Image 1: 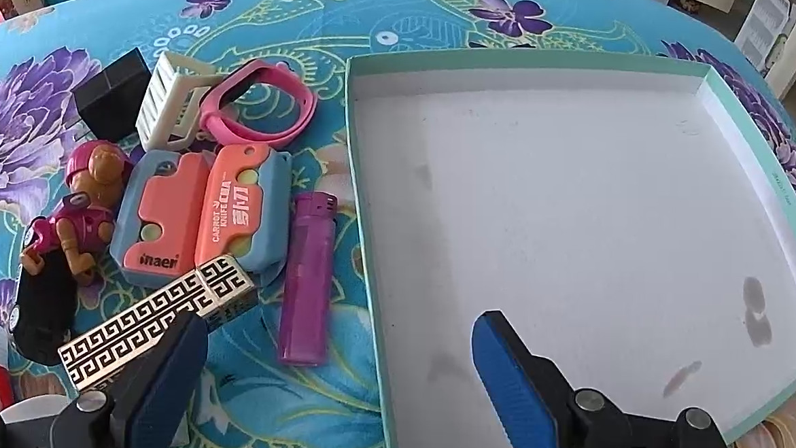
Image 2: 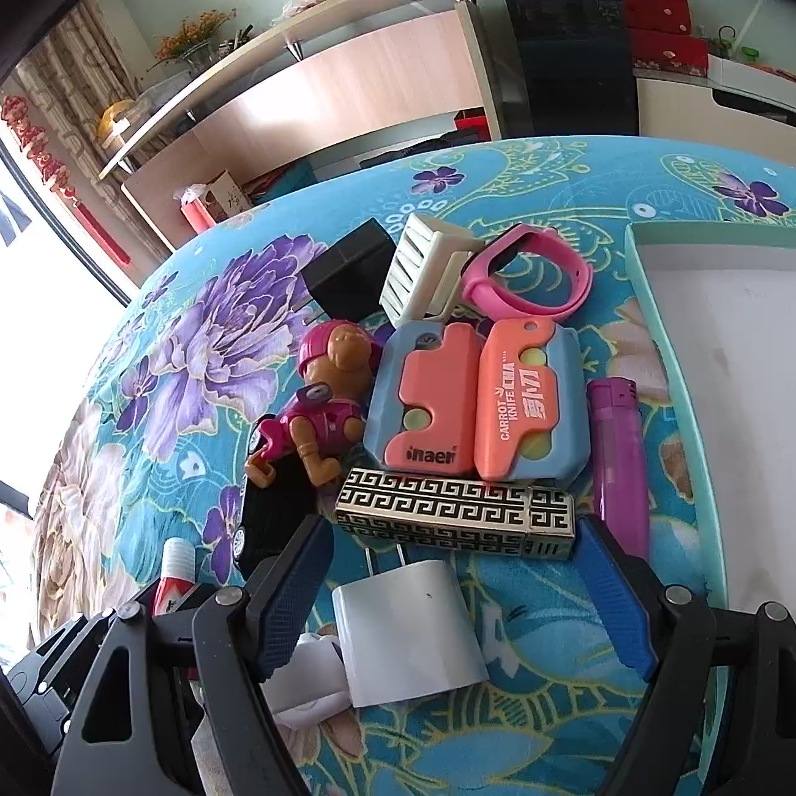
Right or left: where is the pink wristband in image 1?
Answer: left
